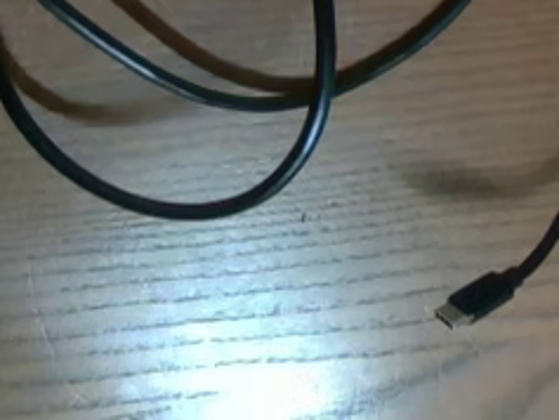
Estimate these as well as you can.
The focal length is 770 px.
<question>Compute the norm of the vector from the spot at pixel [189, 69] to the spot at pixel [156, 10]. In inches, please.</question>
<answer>Approximately 0.7 in.</answer>
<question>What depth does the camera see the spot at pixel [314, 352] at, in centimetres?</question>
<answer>25.6 cm from the camera.</answer>
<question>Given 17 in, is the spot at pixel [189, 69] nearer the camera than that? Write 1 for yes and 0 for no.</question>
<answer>1</answer>
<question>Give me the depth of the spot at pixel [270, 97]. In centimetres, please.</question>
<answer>It's 22.7 cm away.</answer>
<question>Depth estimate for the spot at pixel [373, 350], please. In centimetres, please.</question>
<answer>The camera is 25.9 cm from the spot at pixel [373, 350].</answer>
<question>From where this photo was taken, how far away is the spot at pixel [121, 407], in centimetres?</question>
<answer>The depth is 25.4 cm.</answer>
